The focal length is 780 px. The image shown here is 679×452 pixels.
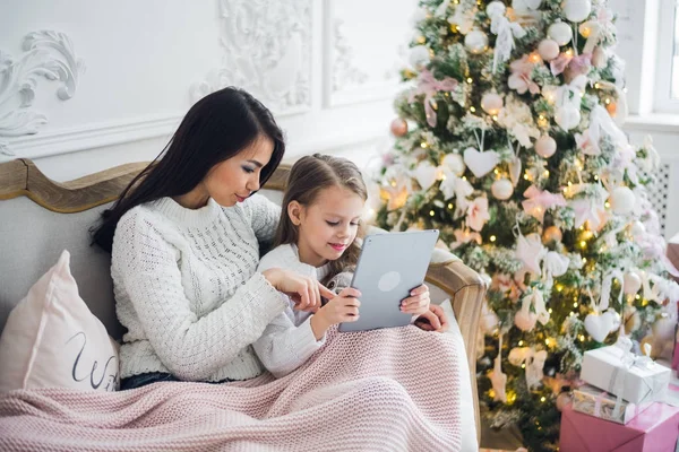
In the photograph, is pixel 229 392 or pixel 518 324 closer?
pixel 229 392

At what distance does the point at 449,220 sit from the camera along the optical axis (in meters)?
2.57

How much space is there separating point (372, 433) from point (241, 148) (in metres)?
0.71

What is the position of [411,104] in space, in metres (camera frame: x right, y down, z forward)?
(0.24, -0.40, 2.60)

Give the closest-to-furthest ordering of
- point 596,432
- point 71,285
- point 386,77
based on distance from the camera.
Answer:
point 71,285
point 596,432
point 386,77

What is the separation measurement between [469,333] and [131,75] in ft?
3.84

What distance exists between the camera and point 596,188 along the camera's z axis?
2422mm

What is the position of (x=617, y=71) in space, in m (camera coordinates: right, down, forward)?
(0.91, -0.50, 2.56)

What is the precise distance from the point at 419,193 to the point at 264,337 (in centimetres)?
92

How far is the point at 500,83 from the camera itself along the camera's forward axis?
2436 millimetres

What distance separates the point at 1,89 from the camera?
72.2 inches

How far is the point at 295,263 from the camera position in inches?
74.8

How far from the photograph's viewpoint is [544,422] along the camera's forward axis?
2.58 m

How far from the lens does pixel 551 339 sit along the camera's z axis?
8.23 feet

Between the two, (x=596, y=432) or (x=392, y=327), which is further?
(x=596, y=432)

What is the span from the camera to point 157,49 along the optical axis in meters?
2.28

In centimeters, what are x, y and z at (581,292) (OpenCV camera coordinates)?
(78, 21, 252)

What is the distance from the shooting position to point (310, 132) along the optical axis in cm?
305

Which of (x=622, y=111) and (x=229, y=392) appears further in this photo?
(x=622, y=111)

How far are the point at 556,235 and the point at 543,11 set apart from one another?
69 cm

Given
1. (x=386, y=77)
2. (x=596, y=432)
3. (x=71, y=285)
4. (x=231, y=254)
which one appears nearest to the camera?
(x=71, y=285)

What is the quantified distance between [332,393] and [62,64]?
3.55ft

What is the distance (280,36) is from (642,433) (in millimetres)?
1730
